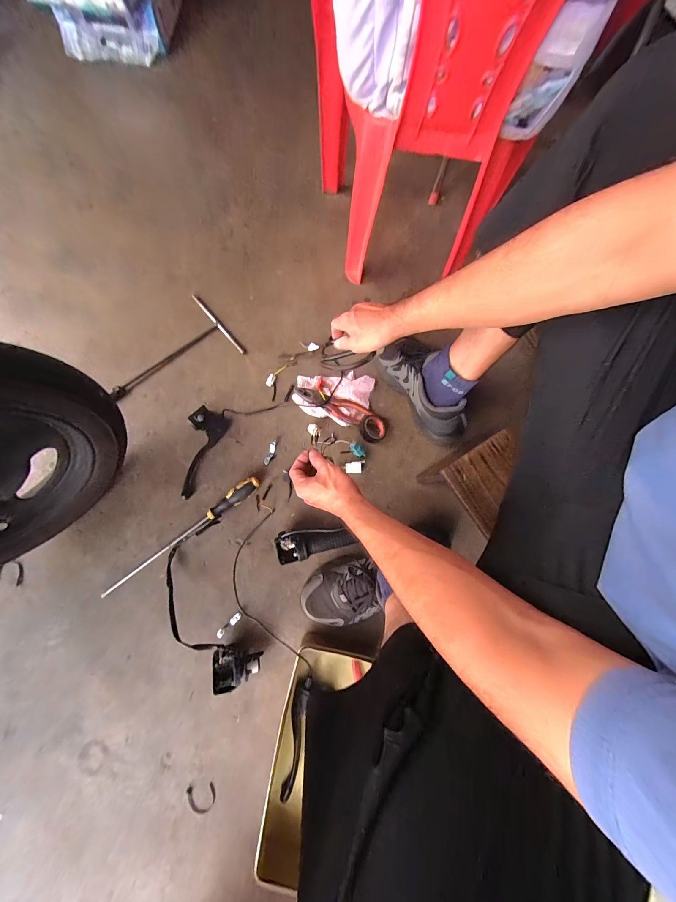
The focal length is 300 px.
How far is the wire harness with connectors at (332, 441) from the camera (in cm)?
60.9
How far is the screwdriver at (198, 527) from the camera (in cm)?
56.2
